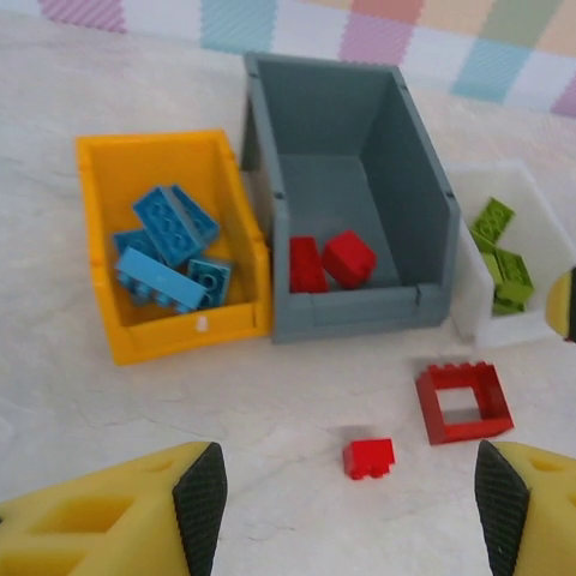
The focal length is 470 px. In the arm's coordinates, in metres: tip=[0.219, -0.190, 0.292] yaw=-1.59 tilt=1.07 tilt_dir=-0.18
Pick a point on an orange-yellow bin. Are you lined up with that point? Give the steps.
Orange-yellow bin: pixel (187, 335)
Where the gripper would land if it went straight down: (233, 565)
Error right in the image ≈ -0.055 m
Error up in the image ≈ 0.146 m
Image right, in the arm's axes = (cos(yaw), sin(yaw)) = (cos(-1.59), sin(-1.59)) = (-0.019, -1.000)
Image up, in the arm's axes = (-sin(yaw), cos(yaw)) = (1.000, -0.019)
Move = error right × image right + error up × image up = -0.055 × (-0.019, -1.000) + 0.146 × (1.000, -0.019) = (0.147, 0.052) m
New position = tip + move = (0.219, -0.190) + (0.147, 0.052) = (0.366, -0.138) m
Length of the move = √(0.147² + 0.052²) = 0.156 m
Lined up (within 0.02 m)? 0.156 ≥ 0.02, so no
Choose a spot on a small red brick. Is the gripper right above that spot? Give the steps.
Small red brick: pixel (369, 456)
Where the gripper would land if it went straight down: (233, 565)
Error right in the image ≈ 0.087 m
Error up in the image ≈ 0.068 m
Image right, in the arm's axes = (cos(yaw), sin(yaw)) = (cos(-1.59), sin(-1.59)) = (-0.019, -1.000)
Image up, in the arm's axes = (-sin(yaw), cos(yaw)) = (1.000, -0.019)
Move = error right × image right + error up × image up = 0.087 × (-0.019, -1.000) + 0.068 × (1.000, -0.019) = (0.066, -0.088) m
New position = tip + move = (0.219, -0.190) + (0.066, -0.088) = (0.285, -0.278) m
Length of the move = √(0.066² + (-0.088)²) = 0.110 m
Lined up (within 0.02 m)? 0.110 ≥ 0.02, so no
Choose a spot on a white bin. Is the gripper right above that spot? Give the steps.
White bin: pixel (516, 330)
Where the gripper would land if it went straight down: (233, 565)
Error right in the image ≈ 0.227 m
Error up in the image ≈ 0.185 m
Image right, in the arm's axes = (cos(yaw), sin(yaw)) = (cos(-1.59), sin(-1.59)) = (-0.019, -1.000)
Image up, in the arm's axes = (-sin(yaw), cos(yaw)) = (1.000, -0.019)
Move = error right × image right + error up × image up = 0.227 × (-0.019, -1.000) + 0.185 × (1.000, -0.019) = (0.181, -0.231) m
New position = tip + move = (0.219, -0.190) + (0.181, -0.231) = (0.400, -0.421) m
Length of the move = √(0.181² + (-0.231)²) = 0.293 m
Lined up (within 0.02 m)? 0.293 ≥ 0.02, so no
